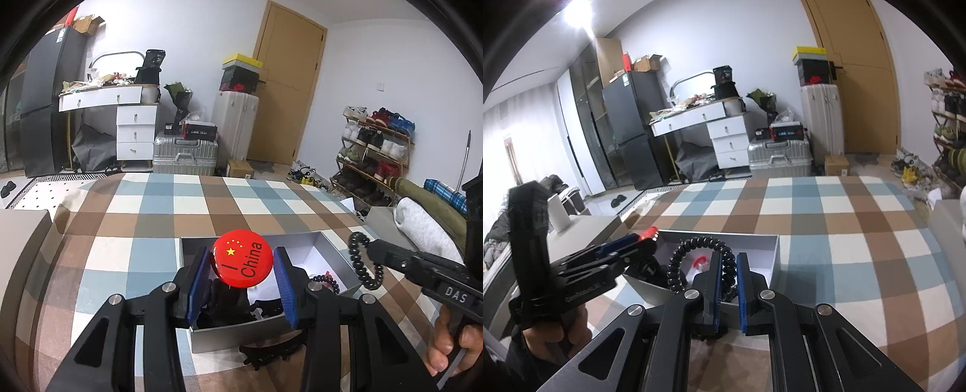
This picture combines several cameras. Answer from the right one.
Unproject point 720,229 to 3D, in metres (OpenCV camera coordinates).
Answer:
(-0.019, 0.039, 0.360)

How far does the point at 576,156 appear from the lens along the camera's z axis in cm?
225.1

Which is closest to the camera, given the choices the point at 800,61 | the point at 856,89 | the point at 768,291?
the point at 768,291

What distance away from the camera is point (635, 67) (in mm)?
1557

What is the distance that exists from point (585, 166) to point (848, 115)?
3.766 m

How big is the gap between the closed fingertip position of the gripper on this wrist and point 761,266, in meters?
0.134

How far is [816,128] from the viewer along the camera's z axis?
4.153 ft

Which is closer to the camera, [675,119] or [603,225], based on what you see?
[603,225]

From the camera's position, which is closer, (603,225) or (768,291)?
(768,291)

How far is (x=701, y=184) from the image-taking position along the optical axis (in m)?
0.583

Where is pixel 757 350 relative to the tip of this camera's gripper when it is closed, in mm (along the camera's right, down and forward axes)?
(29, 112, 25)

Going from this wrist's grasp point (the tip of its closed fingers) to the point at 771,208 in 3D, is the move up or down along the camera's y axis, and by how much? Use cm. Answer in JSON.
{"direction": "up", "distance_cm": 3.9}

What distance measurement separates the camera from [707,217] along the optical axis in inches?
16.15

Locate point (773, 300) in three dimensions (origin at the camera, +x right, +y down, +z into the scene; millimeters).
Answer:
(19, 41, 74)

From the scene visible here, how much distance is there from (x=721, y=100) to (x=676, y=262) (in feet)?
5.290

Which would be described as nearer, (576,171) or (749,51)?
(749,51)

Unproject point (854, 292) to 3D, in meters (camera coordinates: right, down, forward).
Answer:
(0.156, 0.104, 0.176)

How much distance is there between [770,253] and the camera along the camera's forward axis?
23.1 cm

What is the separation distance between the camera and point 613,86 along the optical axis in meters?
1.437

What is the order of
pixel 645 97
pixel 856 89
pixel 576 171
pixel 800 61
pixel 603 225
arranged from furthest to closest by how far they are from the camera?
pixel 576 171 → pixel 645 97 → pixel 856 89 → pixel 800 61 → pixel 603 225

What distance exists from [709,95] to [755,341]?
194.6 cm

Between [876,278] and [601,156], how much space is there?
118.78 inches

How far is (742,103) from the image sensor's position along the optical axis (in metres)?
1.508

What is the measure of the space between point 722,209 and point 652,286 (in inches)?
10.51

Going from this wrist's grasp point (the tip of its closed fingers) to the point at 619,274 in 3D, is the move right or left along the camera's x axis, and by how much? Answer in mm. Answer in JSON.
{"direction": "left", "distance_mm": 96}

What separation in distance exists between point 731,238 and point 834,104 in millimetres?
1465

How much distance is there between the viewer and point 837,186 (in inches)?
15.57
